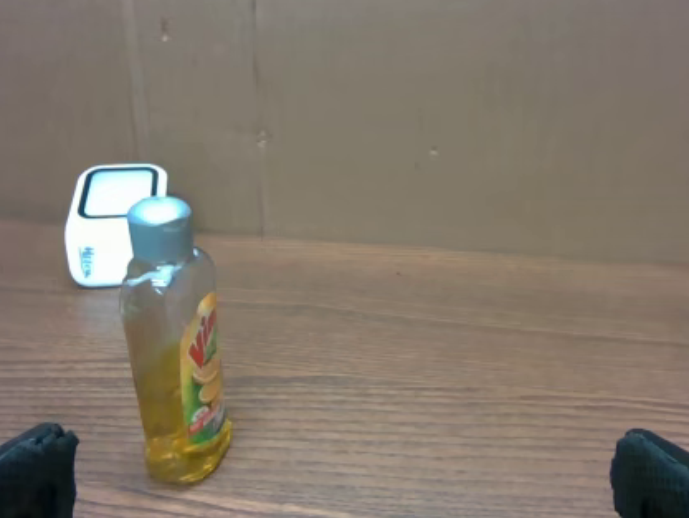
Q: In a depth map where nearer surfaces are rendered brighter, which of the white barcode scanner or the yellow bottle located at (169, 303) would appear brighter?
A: The yellow bottle.
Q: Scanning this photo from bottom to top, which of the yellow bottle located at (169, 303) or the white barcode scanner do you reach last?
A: The white barcode scanner.
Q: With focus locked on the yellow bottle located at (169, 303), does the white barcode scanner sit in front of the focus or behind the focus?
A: Behind the focus.
